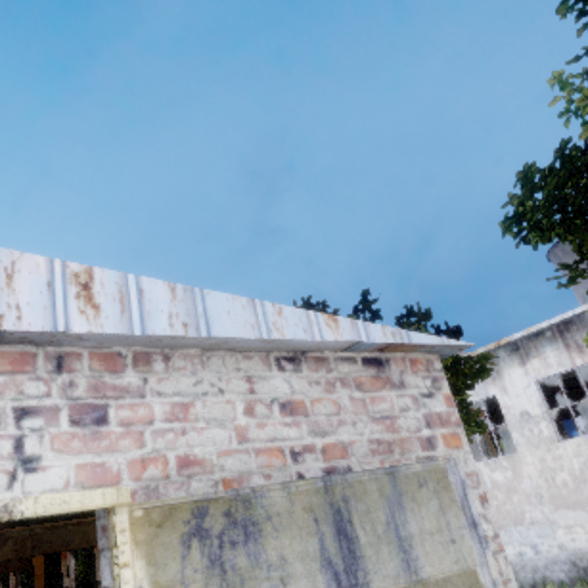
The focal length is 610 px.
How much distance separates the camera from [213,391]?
179 inches

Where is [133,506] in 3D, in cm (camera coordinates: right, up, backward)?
(-100, -130, -374)

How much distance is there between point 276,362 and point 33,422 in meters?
2.02

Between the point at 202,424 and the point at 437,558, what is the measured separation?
1.89 meters

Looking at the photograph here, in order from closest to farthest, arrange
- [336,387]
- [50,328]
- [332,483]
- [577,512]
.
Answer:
1. [50,328]
2. [332,483]
3. [336,387]
4. [577,512]

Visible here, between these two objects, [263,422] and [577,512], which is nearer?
[263,422]

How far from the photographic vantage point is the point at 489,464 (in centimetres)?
3017

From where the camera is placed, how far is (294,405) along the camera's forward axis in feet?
16.3

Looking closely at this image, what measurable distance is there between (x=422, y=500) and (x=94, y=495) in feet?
7.82

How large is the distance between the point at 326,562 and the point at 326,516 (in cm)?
28

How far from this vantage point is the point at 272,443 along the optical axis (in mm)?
4687

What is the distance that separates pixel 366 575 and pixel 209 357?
1.80 metres

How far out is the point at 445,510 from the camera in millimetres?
4811

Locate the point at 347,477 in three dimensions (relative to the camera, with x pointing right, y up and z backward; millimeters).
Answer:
(343, -1292, -4533)

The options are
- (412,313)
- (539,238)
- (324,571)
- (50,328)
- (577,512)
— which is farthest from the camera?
(577,512)

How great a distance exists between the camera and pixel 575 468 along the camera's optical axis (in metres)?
27.3

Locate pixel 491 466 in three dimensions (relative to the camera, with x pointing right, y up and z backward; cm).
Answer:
(871, -777, -3009)

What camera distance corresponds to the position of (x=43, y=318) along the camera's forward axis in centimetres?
367

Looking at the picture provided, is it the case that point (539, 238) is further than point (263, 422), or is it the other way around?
point (539, 238)

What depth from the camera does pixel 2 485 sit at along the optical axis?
11.1 feet

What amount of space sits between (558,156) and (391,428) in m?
3.18

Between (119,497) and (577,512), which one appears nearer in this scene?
(119,497)

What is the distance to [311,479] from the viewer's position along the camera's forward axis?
173 inches
